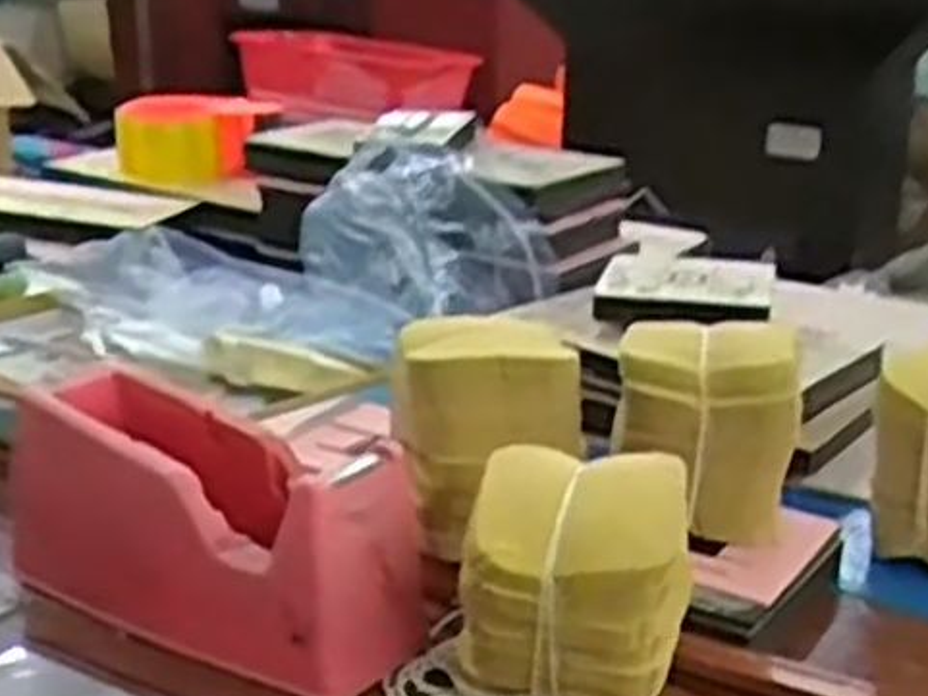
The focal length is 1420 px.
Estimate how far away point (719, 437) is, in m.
0.640
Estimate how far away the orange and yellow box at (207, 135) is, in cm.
127.2
